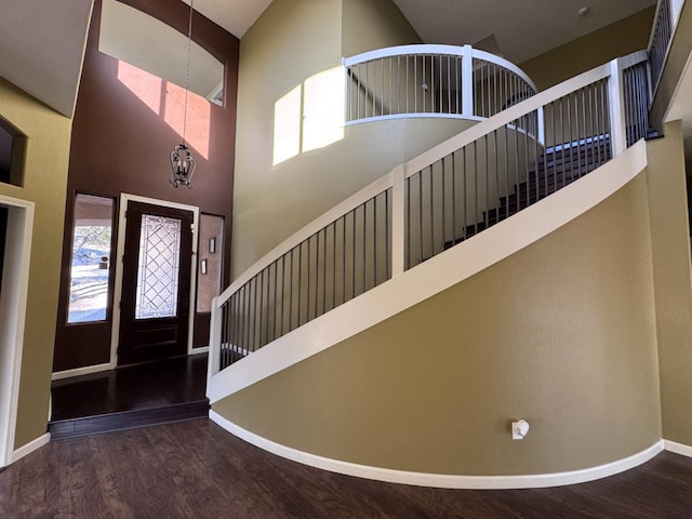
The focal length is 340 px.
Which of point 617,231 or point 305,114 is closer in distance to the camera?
point 617,231

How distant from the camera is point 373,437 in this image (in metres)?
2.35

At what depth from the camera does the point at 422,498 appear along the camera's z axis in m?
2.10

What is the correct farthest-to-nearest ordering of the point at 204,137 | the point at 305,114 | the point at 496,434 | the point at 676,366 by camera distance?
the point at 204,137
the point at 305,114
the point at 676,366
the point at 496,434

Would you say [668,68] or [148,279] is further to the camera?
[148,279]

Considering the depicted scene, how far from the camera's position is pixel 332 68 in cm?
417

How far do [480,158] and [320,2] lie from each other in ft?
9.79

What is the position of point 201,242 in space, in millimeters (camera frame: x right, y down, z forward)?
(-2292, -266, 5379)

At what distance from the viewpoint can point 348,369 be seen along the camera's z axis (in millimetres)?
2428

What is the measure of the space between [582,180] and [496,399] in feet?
5.24

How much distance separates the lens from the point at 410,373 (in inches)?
90.5

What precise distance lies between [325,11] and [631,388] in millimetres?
5095

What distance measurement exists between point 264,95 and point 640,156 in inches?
184

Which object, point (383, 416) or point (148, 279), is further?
point (148, 279)

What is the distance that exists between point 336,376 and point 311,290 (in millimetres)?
1679

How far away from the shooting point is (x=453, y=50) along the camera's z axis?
12.5 ft

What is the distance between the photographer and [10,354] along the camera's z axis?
250 centimetres

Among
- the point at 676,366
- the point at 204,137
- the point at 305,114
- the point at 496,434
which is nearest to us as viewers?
the point at 496,434

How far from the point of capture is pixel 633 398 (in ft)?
8.19

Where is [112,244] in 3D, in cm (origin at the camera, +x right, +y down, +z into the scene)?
(-294, -18, 428)

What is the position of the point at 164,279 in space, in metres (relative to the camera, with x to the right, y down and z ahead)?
(-2.53, 0.28, 4.73)

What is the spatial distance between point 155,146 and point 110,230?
1311 mm

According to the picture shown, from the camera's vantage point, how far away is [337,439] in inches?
95.9
